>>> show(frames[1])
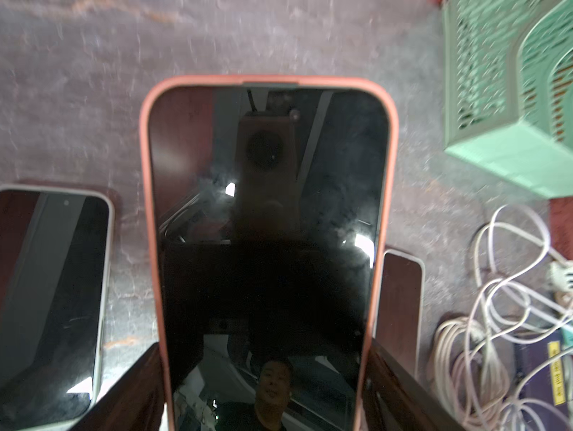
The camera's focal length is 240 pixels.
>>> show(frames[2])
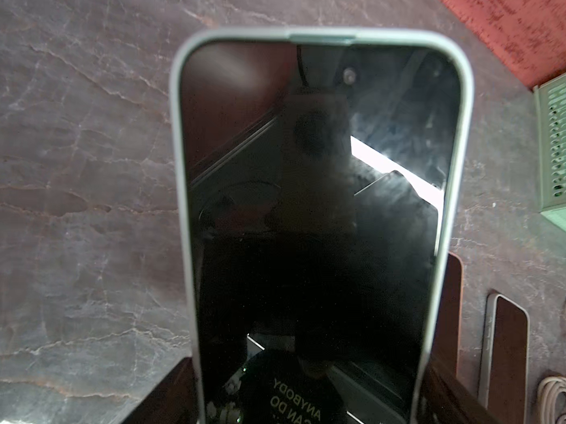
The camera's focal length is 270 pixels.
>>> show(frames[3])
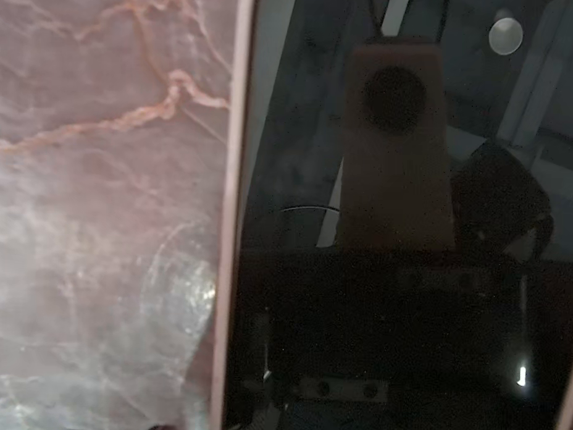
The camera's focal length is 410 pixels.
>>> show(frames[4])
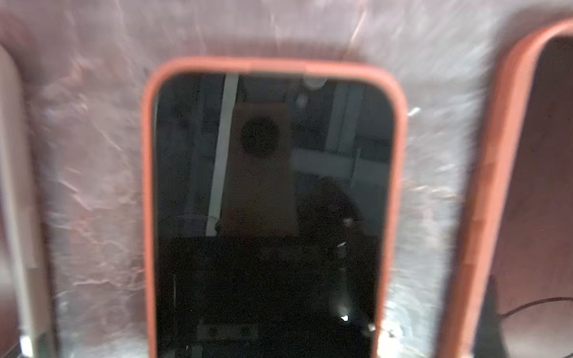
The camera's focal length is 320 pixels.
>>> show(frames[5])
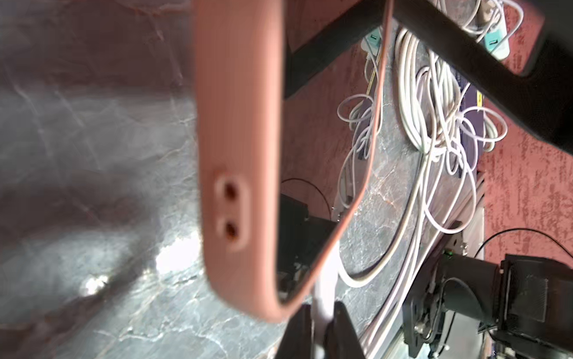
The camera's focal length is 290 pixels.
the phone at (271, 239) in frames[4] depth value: 10.0 centimetres
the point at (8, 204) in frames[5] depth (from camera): 9.0 centimetres
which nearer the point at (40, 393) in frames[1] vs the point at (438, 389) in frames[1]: The point at (40, 393) in frames[1]
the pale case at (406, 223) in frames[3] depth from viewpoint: 7.8 centimetres
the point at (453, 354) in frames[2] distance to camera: 28.7 centimetres
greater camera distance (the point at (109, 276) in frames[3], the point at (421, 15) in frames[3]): The point at (109, 276) in frames[3]
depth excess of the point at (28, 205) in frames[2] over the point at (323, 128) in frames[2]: 12.0 centimetres
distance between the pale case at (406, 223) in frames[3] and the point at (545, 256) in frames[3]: 2.8 centimetres
